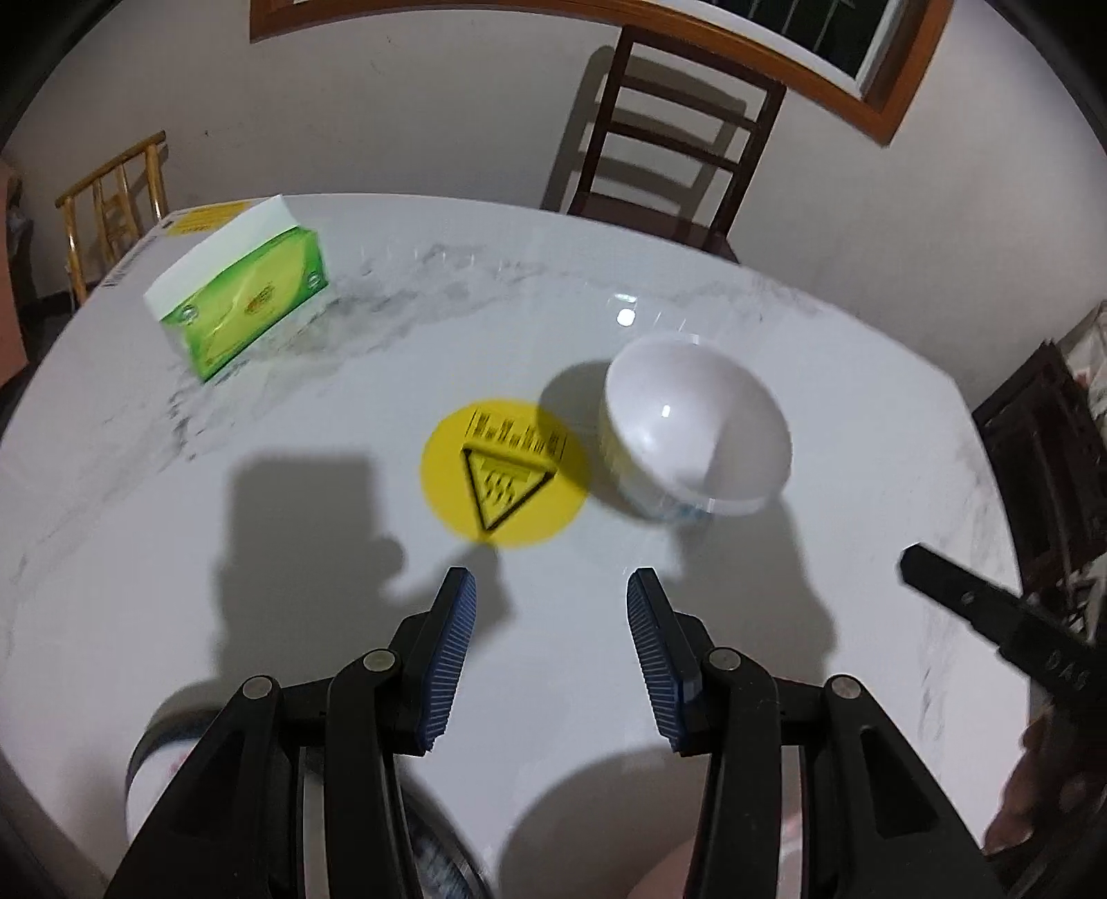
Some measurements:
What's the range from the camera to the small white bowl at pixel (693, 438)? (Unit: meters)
Approximately 0.285 m

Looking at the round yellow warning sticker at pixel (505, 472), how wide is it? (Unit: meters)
Approximately 0.099 m

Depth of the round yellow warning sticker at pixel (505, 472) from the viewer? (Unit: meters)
Approximately 0.246 m

